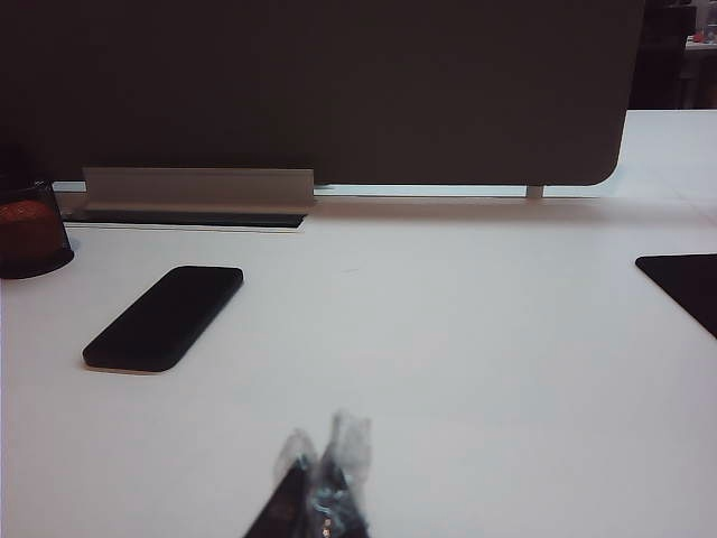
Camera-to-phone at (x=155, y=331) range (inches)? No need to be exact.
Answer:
18 in
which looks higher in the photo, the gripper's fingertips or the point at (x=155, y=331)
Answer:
the point at (x=155, y=331)
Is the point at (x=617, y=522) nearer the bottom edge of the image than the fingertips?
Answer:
yes
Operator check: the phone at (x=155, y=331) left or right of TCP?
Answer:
left
